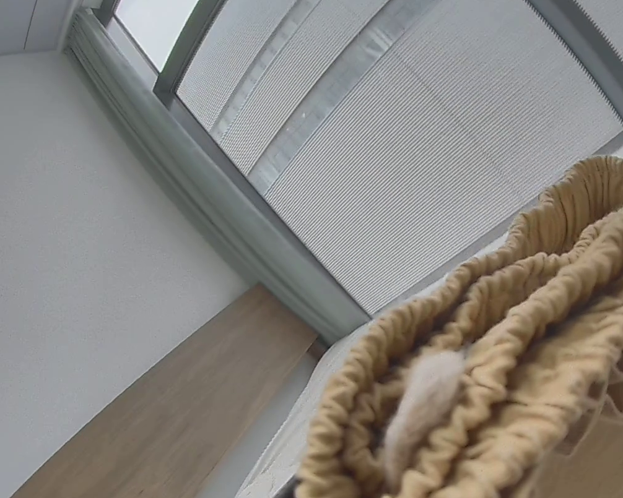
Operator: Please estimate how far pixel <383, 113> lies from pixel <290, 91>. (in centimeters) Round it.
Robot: 38 centimeters.
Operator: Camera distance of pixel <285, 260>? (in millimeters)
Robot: 1408 millimeters.
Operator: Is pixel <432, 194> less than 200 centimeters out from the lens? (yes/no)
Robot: Yes.
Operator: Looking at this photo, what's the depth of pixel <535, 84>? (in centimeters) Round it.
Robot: 82 centimeters.
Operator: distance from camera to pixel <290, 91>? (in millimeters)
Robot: 1215 millimeters.
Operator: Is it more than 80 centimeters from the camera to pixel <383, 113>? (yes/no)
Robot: Yes.
